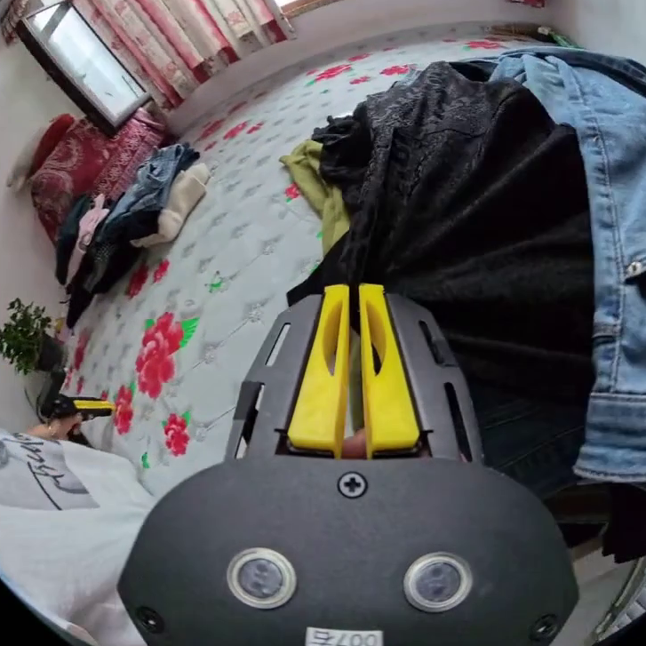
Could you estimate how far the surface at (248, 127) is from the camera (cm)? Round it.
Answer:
77cm
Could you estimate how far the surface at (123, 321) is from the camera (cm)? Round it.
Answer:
62cm
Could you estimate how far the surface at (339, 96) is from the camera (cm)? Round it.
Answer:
59cm
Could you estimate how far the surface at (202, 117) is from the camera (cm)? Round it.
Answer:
119cm
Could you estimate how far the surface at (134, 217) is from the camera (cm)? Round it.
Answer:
53cm
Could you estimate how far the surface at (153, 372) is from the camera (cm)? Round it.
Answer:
46cm
